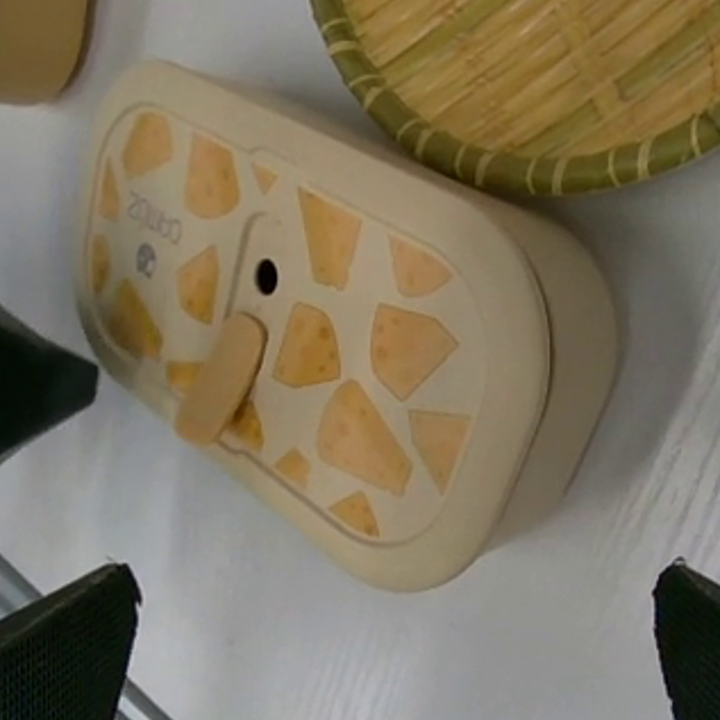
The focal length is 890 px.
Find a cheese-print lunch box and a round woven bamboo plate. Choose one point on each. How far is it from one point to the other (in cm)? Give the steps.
Cheese-print lunch box: at (389, 344), depth ≈ 21.6 cm
Round woven bamboo plate: at (543, 53), depth ≈ 22.3 cm
Difference across the image ≈ 8.4 cm
Depth difference = 22.3 - 21.6 = 0.7 cm
Distance = √(difference across the image² + depth difference²) = √(8.4² + 0.7²) = 8.4 cm
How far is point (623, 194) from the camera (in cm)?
22.9
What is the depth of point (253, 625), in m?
0.348
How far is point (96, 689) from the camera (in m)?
0.133
